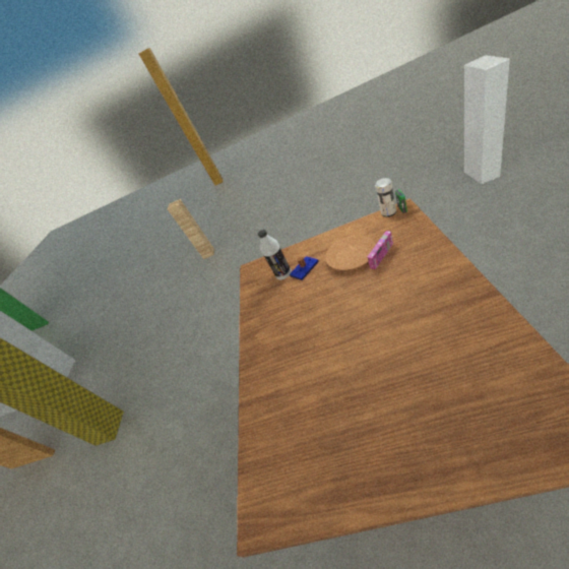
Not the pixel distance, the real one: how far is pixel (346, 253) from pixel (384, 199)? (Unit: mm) 231
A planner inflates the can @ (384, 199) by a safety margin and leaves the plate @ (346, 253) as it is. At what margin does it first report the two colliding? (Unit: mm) 131
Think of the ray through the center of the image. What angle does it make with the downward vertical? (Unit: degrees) 51
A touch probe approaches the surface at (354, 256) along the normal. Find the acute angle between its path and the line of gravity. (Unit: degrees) 0
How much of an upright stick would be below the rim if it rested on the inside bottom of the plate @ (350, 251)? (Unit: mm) 18
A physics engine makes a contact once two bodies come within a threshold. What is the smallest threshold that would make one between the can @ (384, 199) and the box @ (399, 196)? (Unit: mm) 14
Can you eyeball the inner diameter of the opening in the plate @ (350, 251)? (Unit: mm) 171
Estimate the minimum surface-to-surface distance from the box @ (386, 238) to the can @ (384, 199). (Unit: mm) 143
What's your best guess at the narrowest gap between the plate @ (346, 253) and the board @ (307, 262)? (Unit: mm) 31
